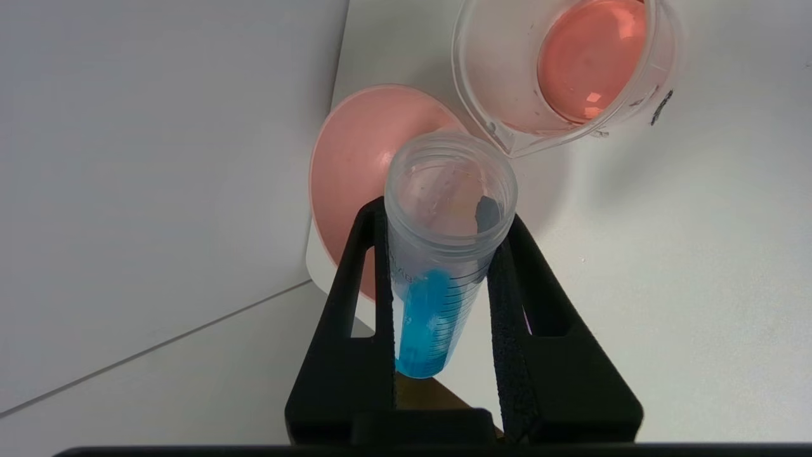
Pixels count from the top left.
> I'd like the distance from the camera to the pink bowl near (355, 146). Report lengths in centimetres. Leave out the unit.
31.0
